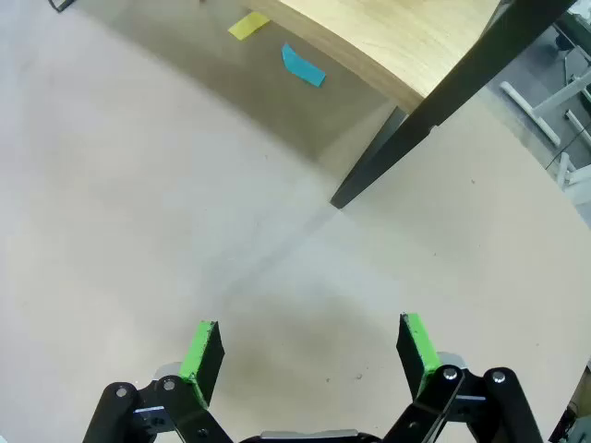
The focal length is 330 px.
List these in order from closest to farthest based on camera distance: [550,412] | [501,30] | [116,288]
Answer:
[501,30] → [116,288] → [550,412]

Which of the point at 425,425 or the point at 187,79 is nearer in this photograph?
the point at 425,425

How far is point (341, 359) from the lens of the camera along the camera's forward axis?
249 mm

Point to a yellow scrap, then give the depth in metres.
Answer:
[247,24], 0.283 metres

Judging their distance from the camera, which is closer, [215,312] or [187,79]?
[215,312]

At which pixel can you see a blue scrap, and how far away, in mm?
[304,65], 280 mm

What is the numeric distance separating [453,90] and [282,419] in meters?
0.251

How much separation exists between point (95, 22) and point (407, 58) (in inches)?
13.63

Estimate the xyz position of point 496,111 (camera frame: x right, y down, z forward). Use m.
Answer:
(1.002, -0.591, 1.381)

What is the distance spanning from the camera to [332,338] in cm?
25.0

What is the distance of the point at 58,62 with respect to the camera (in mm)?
255

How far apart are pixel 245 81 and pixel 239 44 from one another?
4.5 centimetres

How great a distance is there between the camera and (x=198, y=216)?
0.826 feet

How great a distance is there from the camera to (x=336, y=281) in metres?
0.258

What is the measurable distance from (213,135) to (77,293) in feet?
0.576

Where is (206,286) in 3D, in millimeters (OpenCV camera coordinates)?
(-68, 44, 245)

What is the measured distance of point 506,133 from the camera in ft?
1.008

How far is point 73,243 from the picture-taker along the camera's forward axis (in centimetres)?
23.5

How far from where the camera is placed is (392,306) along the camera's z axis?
260 millimetres
